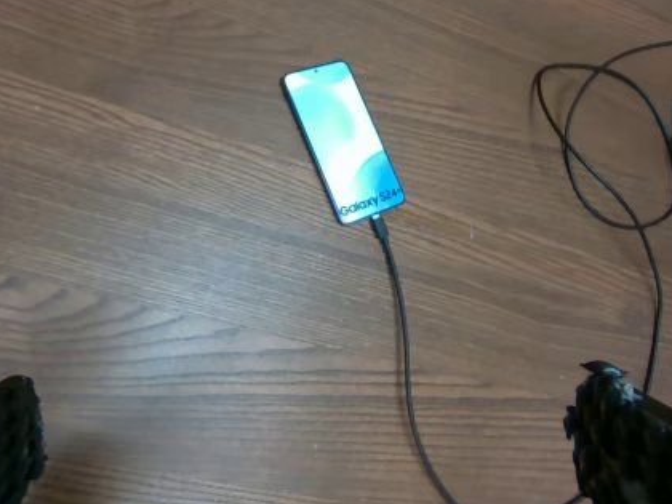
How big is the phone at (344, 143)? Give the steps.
Real size ~ 15.5 cm
Edges: (313, 67), (374, 213)
Size in the image = sqrt((374 - 313)**2 + (213 - 67)**2) = 158 px
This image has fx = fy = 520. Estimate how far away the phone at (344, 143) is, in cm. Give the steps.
Depth = focal length * real size / size in the image = 520 * 15.5 / 158 = 51.0 cm
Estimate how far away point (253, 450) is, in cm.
42.2
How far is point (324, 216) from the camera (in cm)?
48.6
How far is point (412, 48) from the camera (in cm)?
56.4
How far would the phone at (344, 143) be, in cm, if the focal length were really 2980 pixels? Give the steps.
Depth = focal length * real size / size in the image = 2980 * 15.5 / 158 = 292.3 cm
